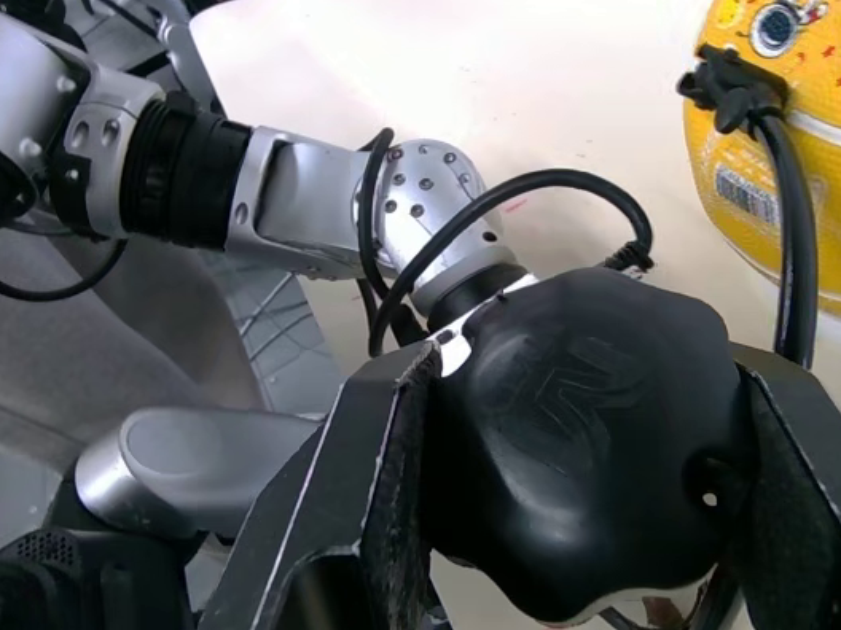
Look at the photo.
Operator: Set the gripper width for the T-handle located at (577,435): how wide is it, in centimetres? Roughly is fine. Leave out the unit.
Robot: 4
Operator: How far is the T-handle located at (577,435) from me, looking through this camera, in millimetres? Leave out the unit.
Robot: 74
